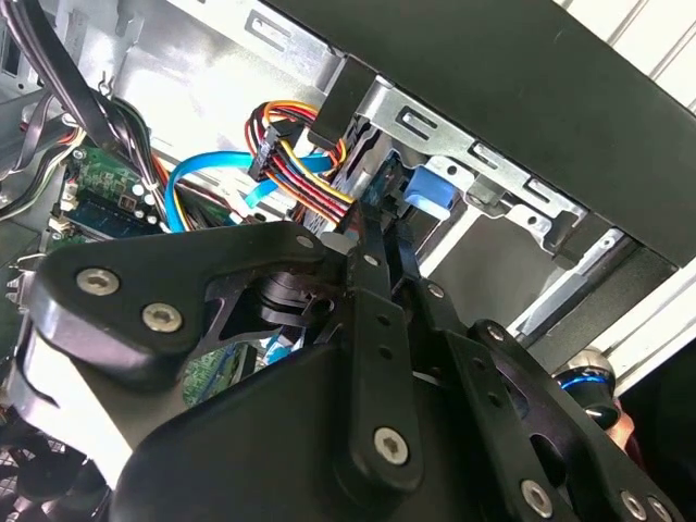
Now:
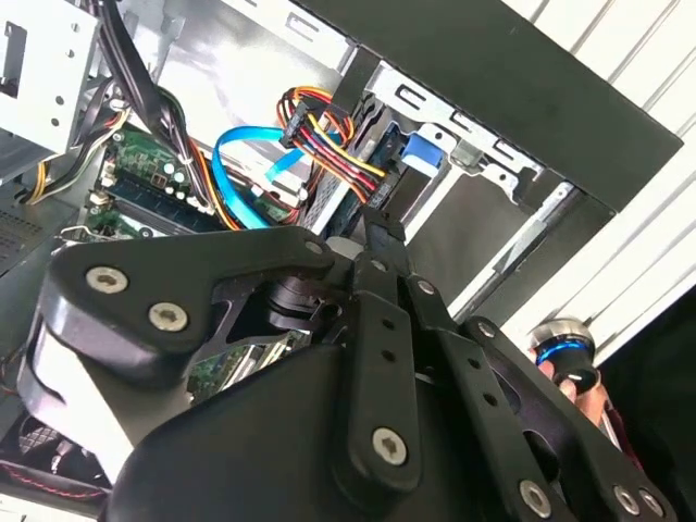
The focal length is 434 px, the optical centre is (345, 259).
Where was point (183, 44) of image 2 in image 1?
[150, 48]
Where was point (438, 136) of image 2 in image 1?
[452, 170]
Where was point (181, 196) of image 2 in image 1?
[152, 220]
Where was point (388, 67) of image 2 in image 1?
[387, 85]
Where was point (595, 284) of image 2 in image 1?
hidden
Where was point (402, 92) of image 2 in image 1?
[406, 117]
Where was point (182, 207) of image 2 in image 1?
[154, 231]
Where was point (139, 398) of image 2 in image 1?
on the gripper
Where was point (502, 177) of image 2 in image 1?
[532, 220]
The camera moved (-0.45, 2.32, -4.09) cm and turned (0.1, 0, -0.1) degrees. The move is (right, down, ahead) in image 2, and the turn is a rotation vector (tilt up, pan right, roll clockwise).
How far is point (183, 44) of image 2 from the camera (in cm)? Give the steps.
In image 1: (150, 48)
Lens distortion: small
Corrected for the turn = (150, 48) rotated by (-0.1, 0, 0.1) degrees = (151, 49)
Disparity in x = 151 - 183 = -32 px
Pixels from centre = 151 - 345 = -194 px
Depth = (focal length * move right - pixels from centre * move ahead) / disparity = (434 * (-0.45) - (-194) * (-4.09)) / (-32) = (-195.3 - 793.46) / (-32) = -988.76 / (-32) = 30.9 cm
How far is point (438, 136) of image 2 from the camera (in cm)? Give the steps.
In image 1: (452, 170)
Lens distortion: small
Corrected for the turn = (452, 170) rotated by (-0.1, 0, 0.1) degrees = (452, 171)
Disparity in y = 171 - 136 = 35 px
Pixels from centre = 171 - 259 = -88 px
Depth = (focal length * move down - pixels from centre * move ahead) / disparity = (434 * 2.32 - (-88) * (-4.09)) / 35 = (1006.88 - 359.92) / 35 = 646.96 / 35 = 18.5 cm
